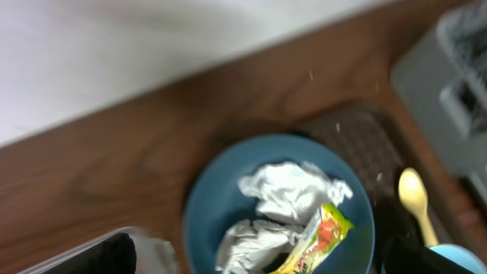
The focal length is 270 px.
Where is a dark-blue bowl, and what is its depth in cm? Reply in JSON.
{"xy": [218, 206], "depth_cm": 33.1}
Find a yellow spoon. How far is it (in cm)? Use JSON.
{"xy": [413, 194], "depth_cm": 34.3}
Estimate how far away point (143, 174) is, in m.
0.36
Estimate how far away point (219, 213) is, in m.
0.33
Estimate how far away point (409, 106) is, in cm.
38.2
